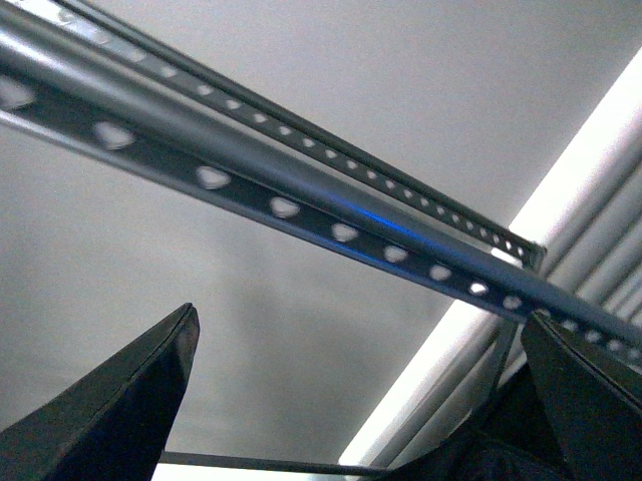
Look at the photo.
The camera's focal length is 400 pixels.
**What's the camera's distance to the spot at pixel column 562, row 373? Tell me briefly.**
Its depth is about 0.086 m.

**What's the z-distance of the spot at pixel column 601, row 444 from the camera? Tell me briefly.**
Looks like 0.076 m.

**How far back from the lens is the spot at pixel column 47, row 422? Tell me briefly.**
0.062 m, roughly.

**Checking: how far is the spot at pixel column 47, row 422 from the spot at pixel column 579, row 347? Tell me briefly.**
Around 0.100 m.

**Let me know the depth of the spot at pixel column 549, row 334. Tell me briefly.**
It's about 0.090 m away.

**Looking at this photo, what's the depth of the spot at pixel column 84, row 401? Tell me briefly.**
I'd say 0.066 m.

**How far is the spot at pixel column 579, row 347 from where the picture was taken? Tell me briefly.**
0.084 m or so.

